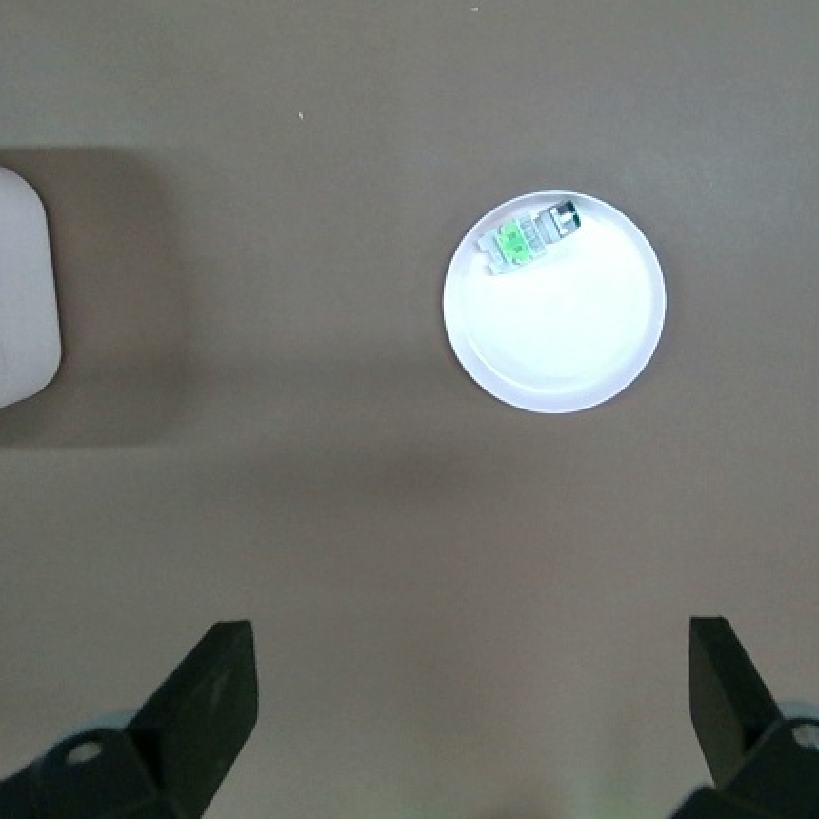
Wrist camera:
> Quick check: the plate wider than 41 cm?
no
